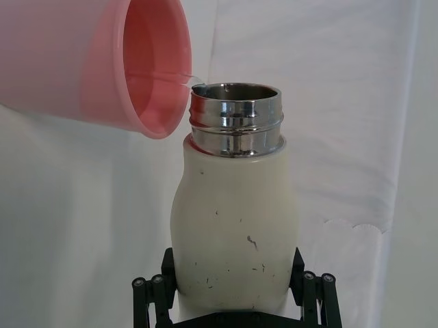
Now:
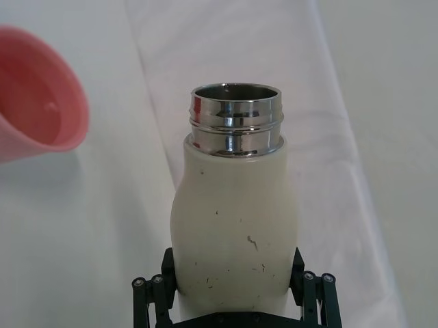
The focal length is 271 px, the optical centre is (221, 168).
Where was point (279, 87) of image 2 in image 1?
[341, 128]
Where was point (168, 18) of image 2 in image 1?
[258, 13]
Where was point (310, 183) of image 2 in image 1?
[332, 234]
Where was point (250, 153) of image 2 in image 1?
moved
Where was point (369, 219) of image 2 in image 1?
[375, 293]
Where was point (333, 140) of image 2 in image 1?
[373, 203]
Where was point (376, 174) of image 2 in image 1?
[399, 252]
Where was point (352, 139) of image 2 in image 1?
[392, 209]
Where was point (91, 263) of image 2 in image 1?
[102, 241]
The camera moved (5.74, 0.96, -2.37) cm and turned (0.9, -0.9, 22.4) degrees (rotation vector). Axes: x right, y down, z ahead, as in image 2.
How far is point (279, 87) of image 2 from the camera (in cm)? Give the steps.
In image 1: (341, 128)
Lens distortion: small
Without the rotation = (341, 128) rotated by (-0.9, 0.9, -22.4) degrees = (322, 88)
Disparity in x = 322 − 279 = 43 px
Pixels from centre = 322 − 221 = 101 px
Depth = (focal length × move right − pixels from centre × move ahead) / disparity = (271 × 5.74 − 101 × (-2.37)) / 43 = (1555.54 − (-239.37)) / 43 = 1794.91 / 43 = 41.7 cm
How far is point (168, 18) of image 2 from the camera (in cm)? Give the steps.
In image 1: (258, 13)
Lens distortion: small
Without the rotation = (258, 13) rotated by (-0.9, 0.9, -22.4) degrees = (201, 15)
Disparity in x = 201 − 168 = 33 px
Pixels from centre = 201 − 221 = -20 px
Depth = (focal length × move right − pixels from centre × move ahead) / disparity = (271 × 5.74 − (-20) × (-2.37)) / 33 = (1555.54 − 47.4) / 33 = 1508.14 / 33 = 45.7 cm
